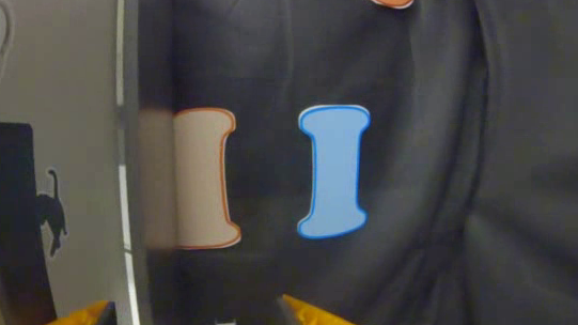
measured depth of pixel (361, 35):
73.0 centimeters
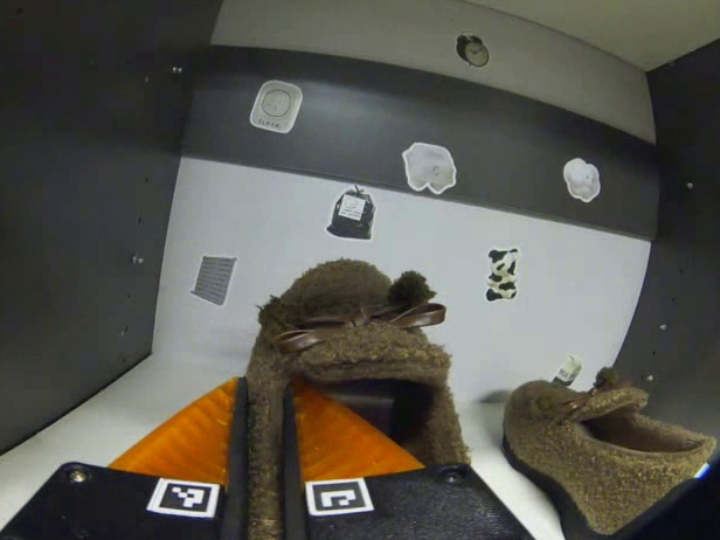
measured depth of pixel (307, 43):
24.9 centimeters
